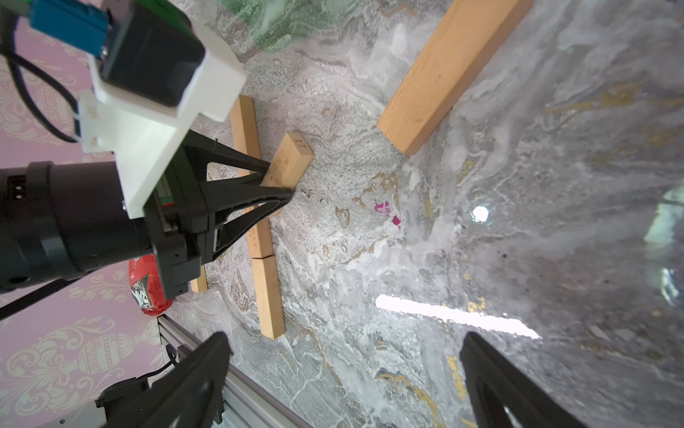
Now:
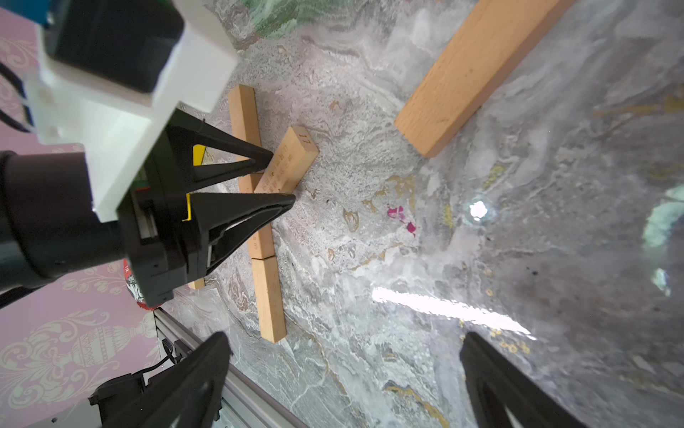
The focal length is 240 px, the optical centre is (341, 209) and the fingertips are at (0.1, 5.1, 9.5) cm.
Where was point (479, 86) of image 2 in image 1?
[447, 90]
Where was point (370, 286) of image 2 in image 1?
[361, 279]
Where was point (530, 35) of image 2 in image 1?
[487, 44]
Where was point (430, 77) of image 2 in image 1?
[406, 82]
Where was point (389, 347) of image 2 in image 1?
[380, 335]
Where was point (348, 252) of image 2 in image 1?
[341, 247]
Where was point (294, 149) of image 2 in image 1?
[290, 154]
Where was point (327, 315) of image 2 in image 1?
[323, 309]
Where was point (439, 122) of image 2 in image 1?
[414, 122]
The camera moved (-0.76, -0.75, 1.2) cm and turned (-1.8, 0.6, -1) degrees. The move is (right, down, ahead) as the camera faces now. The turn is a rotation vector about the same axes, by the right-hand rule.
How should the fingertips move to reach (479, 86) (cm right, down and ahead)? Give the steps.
Same point in image 1: (447, 90)
Lens distortion: small
With the camera's turn undone = (447, 90) rotated by (1.8, -0.6, 1) degrees = (448, 83)
Disparity in x = 448 − 479 = -31 px
Pixels from centre = 448 − 341 = 107 px
Depth = (focal length × move right − pixels from centre × move ahead) / disparity = (240 × (-0.76) − 107 × 1.2) / (-31) = (-182.4 − 128.4) / (-31) = -310.8 / (-31) = 10.0 cm
Right of the camera ≈ 5.7 cm
Down from the camera ≈ -4.8 cm
From the fingertips = (right, down, depth) − fingertips = (5.7, -4.8, 10.0) − (0.1, 5.1, 9.5) = (5.6, -9.9, 0.5) cm
Between the fingers? no
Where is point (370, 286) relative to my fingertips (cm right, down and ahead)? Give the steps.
Same point in image 1: (361, 279)
Lens distortion: small
With the camera's turn undone = (361, 279) rotated by (1.8, -0.6, 1) degrees = (357, 271)
Disparity in y = 271 − 286 = -15 px
Pixels from centre = 271 − 209 = 62 px
Depth = (focal length × move down − pixels from centre × move ahead) / disparity = (240 × (-0.75) − 62 × 1.2) / (-15) = (-180 − 74.4) / (-15) = -254.4 / (-15) = 17.0 cm
Right of the camera ≈ 2.0 cm
Down from the camera ≈ 5.0 cm
From the fingertips = (right, down, depth) − fingertips = (2.0, 5.0, 17.0) − (0.1, 5.1, 9.5) = (1.9, -0.1, 7.5) cm
Between the fingers? no
